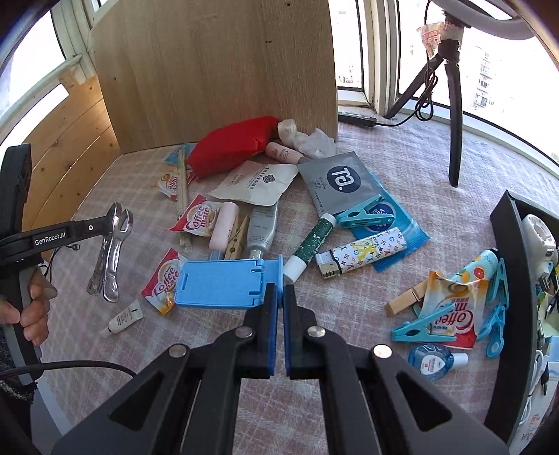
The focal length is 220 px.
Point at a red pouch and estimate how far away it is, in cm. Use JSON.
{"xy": [230, 144], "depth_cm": 24.3}
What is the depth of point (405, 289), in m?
0.155
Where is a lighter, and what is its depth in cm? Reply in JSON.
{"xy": [363, 252], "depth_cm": 17.0}
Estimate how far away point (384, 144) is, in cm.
26.3
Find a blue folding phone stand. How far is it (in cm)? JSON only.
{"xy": [220, 284], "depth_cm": 13.7}
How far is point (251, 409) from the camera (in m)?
0.124
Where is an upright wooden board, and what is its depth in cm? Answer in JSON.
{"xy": [209, 70], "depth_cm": 24.8}
